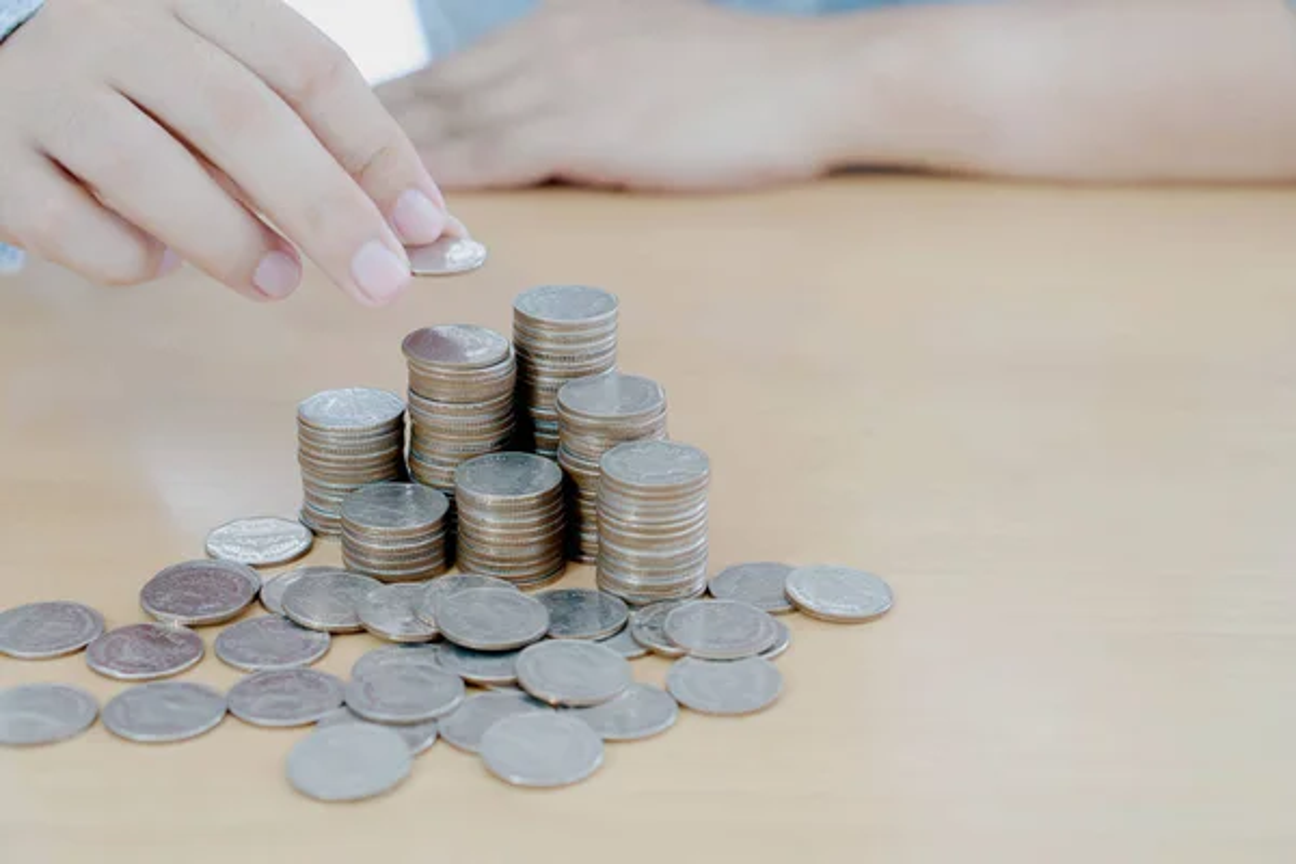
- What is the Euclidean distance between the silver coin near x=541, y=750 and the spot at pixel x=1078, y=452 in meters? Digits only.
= 0.191
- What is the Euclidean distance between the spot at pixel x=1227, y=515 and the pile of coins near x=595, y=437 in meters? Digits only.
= 0.151
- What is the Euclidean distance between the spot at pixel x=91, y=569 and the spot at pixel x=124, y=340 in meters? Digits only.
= 0.134
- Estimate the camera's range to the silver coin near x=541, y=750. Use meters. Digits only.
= 0.493
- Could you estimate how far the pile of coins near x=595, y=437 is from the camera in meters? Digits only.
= 0.563
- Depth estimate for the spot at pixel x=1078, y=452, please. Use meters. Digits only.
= 0.624
